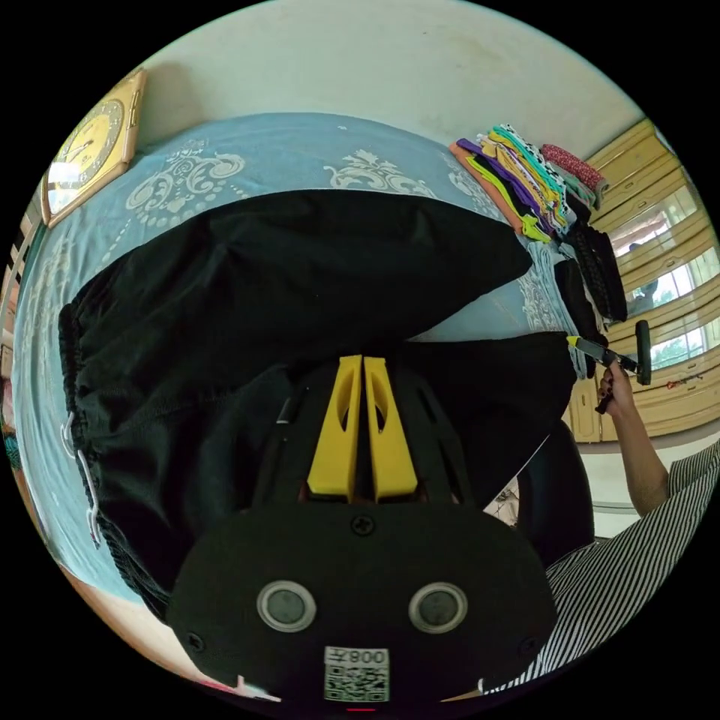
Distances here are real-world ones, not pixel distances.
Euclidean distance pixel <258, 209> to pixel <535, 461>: 0.688 meters
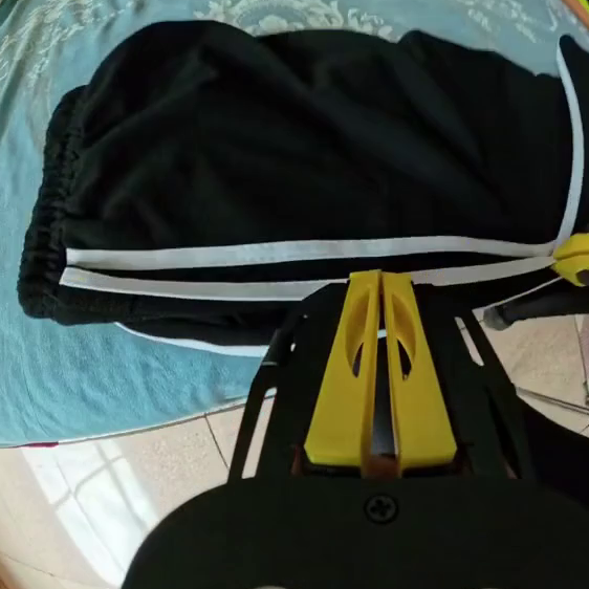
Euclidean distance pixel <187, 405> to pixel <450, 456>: 0.209 meters
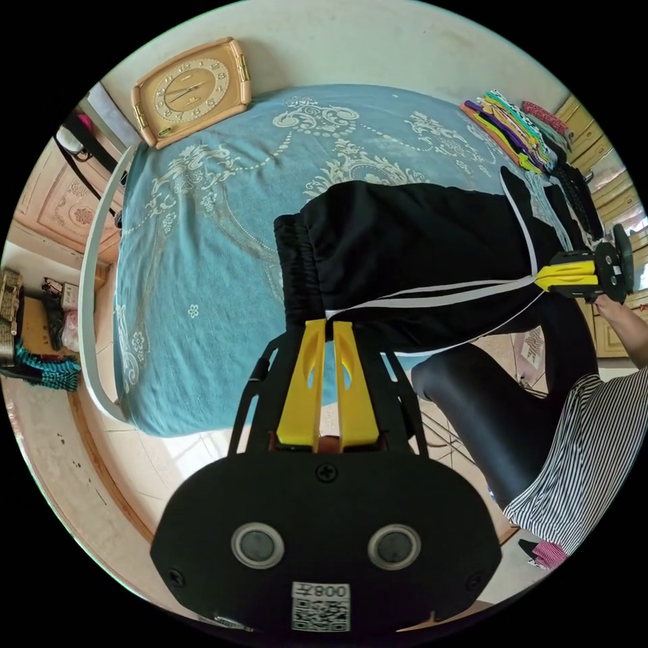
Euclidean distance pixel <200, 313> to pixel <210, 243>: 0.129 meters
